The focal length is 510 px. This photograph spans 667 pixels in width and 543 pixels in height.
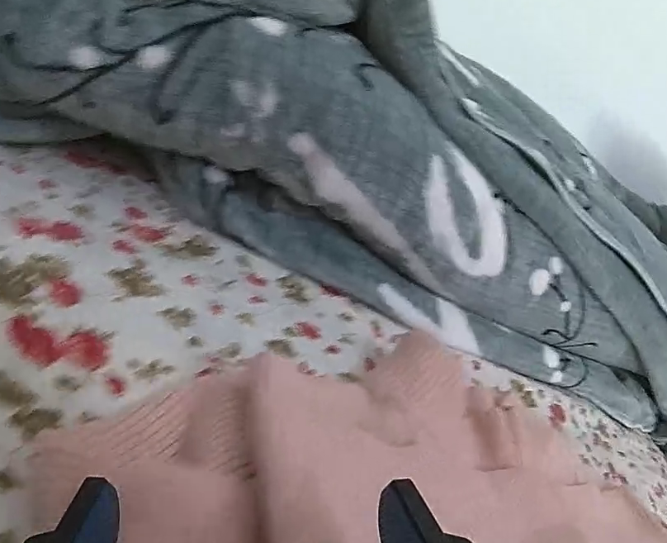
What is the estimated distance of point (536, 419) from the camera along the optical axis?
31.4 centimetres

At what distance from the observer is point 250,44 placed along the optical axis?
0.246m

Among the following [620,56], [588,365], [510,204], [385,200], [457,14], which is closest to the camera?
[385,200]

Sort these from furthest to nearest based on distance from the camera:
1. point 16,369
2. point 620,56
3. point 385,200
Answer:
point 620,56 → point 385,200 → point 16,369

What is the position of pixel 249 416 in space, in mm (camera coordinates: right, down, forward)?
(-24, 42, 142)

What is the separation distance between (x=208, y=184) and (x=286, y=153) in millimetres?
54

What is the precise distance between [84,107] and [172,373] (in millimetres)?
154

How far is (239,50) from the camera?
24.3 centimetres

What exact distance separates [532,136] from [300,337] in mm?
329

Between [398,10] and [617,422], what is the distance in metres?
0.444

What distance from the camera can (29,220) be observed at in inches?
8.34

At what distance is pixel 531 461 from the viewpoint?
27.1 cm

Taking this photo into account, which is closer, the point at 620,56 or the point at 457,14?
the point at 457,14

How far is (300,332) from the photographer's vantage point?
10.39 inches

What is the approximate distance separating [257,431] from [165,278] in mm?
123

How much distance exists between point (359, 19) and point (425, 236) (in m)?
0.156

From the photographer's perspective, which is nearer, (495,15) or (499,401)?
(499,401)

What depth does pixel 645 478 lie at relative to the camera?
1.354 feet

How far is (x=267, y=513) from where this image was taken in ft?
0.371

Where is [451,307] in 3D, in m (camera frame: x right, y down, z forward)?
(0.084, 0.024, 0.354)

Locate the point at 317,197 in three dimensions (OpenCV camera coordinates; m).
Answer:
(-0.009, -0.043, 0.293)

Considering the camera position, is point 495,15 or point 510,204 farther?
point 495,15

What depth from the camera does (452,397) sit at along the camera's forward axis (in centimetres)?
25.3
